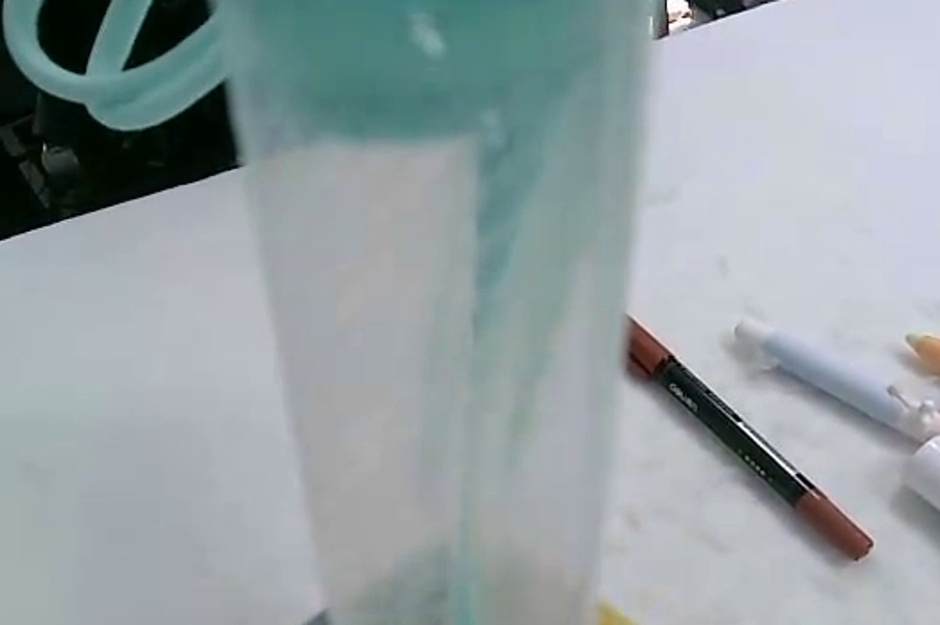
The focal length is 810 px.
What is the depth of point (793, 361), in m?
0.310
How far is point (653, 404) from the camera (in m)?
0.308
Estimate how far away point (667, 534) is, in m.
0.273
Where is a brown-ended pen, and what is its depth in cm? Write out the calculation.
Location: (649, 360)
Opposite edges: (629, 343), (867, 551)
Apparent size = √((867 − 629)² + (551 − 343)²) = 316 px
Actual size ≈ 11.6 cm
Distance = focal length × actual size / apparent size = 810 × 11.6 / 316 = 29.7 cm
